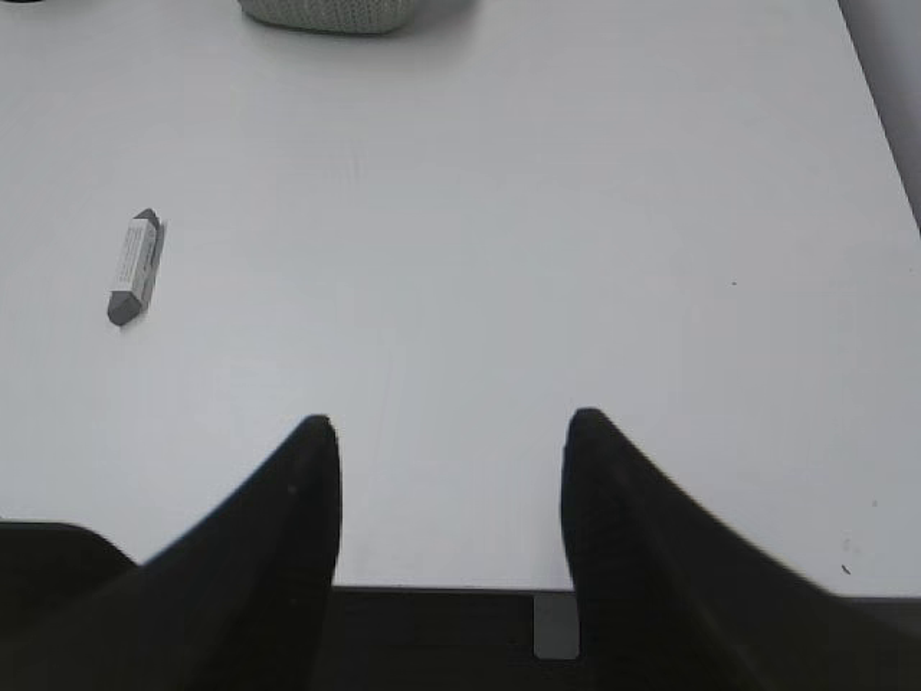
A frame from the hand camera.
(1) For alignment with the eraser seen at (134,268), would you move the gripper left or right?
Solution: left
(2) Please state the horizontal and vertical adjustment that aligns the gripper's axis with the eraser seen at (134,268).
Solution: left 6.2 in, then down 2.1 in
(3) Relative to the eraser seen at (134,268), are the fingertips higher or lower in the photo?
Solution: lower
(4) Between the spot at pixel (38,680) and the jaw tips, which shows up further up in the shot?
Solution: the jaw tips
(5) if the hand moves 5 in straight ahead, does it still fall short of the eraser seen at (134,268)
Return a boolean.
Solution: true
